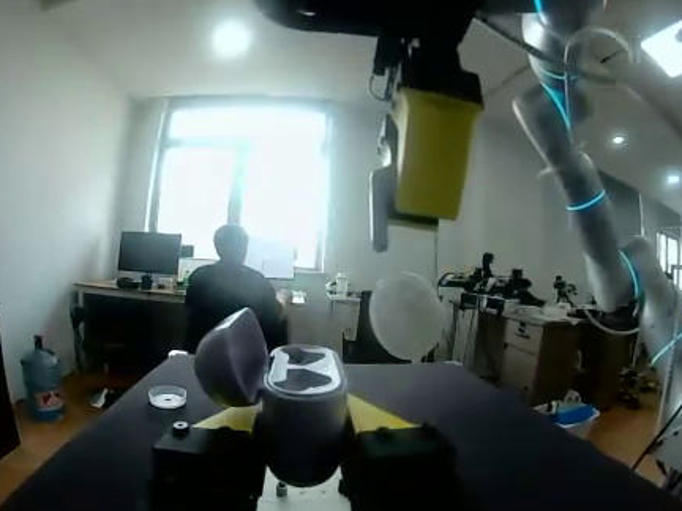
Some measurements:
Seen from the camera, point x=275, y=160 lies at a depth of 294.0 cm.
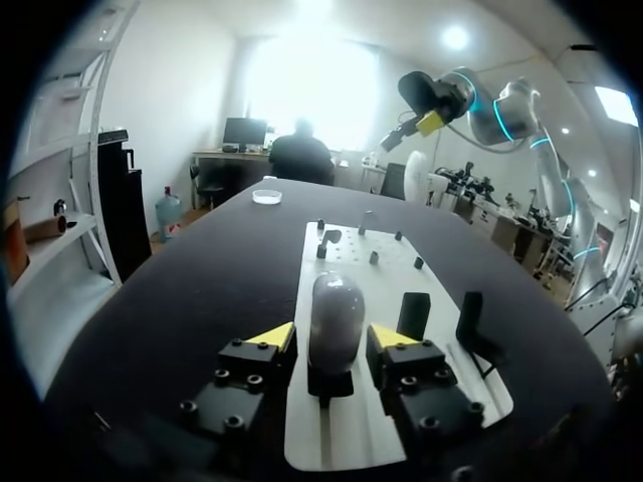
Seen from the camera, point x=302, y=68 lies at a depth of 210.2 cm.
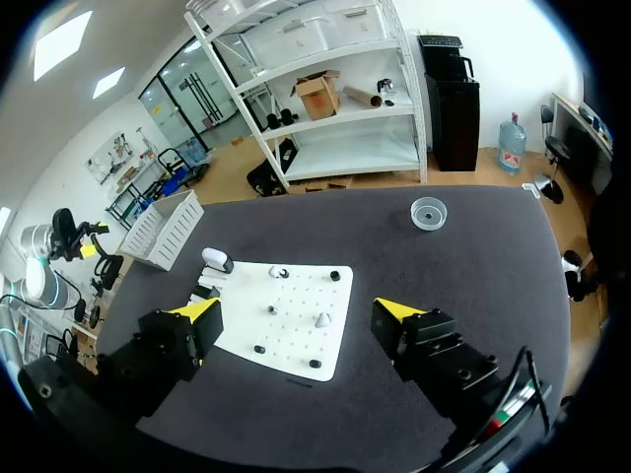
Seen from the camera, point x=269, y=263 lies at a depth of 35.4 cm.
